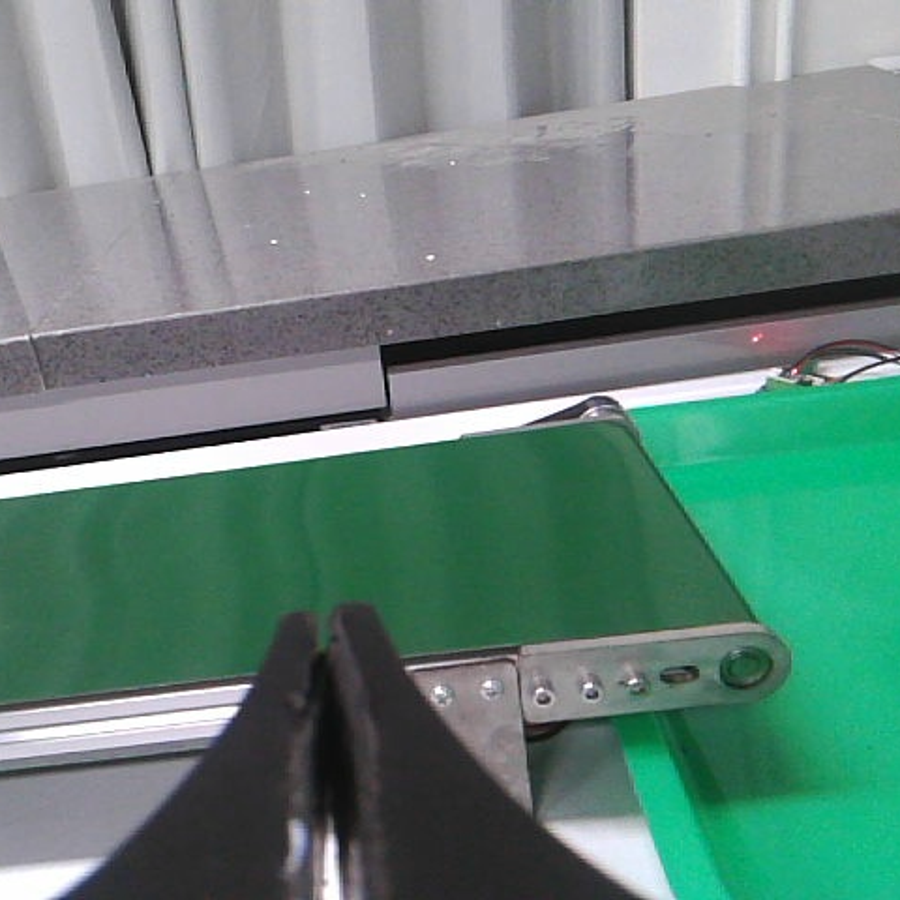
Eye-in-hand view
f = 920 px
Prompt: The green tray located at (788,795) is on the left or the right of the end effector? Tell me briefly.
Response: Right, that's it.

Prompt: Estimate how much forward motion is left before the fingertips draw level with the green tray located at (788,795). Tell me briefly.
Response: Still 15.0 centimetres.

